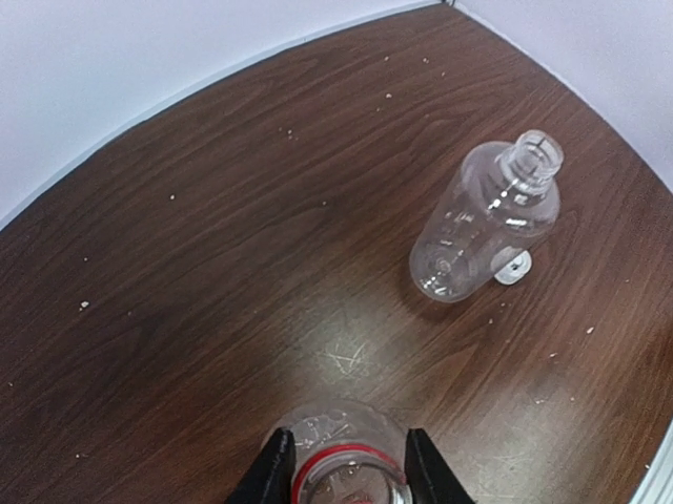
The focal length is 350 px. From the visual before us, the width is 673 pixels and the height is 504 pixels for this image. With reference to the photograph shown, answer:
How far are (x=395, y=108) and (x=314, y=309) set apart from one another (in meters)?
0.262

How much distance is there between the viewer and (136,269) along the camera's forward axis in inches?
11.48

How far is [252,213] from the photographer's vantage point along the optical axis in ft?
1.064

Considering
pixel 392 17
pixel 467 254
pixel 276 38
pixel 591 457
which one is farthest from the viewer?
pixel 392 17

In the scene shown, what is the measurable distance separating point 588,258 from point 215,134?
445mm

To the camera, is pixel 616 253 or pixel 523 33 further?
pixel 523 33

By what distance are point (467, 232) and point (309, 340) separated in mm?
152

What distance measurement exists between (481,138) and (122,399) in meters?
0.469

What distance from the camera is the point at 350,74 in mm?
418

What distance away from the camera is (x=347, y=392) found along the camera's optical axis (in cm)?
26.9

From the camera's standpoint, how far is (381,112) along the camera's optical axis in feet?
1.285

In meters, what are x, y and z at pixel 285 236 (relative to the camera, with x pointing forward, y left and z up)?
(0.317, 0.055, 0.023)

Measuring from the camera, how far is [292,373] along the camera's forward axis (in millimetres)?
271

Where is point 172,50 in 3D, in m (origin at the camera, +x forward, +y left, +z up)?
(0.342, 0.209, 0.256)

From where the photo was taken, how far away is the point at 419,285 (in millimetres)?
298

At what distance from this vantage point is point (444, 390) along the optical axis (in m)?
0.274

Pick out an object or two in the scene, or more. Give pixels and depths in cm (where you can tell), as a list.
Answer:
- white cap (512, 268)
- taller unlabelled bottle (484, 221): 19.0 cm

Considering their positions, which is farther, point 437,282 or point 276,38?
point 276,38
